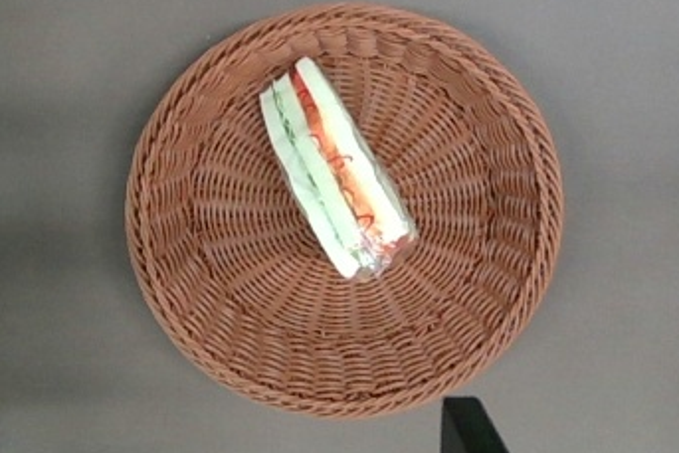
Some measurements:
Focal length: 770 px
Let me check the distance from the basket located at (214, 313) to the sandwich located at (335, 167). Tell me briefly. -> 16.1 cm or so.
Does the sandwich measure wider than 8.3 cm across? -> No
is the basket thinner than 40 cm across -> Yes
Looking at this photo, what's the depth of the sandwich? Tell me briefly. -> About 47.3 cm.
